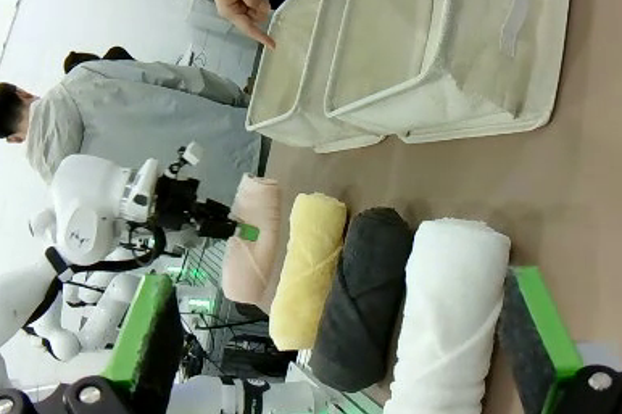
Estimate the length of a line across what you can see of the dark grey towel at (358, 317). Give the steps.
Real span: about 21.2 cm
Edges: (342, 391), (383, 208)
Apparent span = sqrt((383 - 342)^2 + (391 - 208)^2) = 188 px
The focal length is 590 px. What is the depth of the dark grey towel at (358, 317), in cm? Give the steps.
Distance = focal length * real span / apparent span = 590 * 21.2 / 188 = 66.5 cm
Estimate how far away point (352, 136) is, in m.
0.82
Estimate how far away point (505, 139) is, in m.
0.56
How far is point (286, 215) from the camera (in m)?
1.09
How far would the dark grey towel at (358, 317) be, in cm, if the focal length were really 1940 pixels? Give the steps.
Distance = focal length * real span / apparent span = 1940 * 21.2 / 188 = 218.8 cm
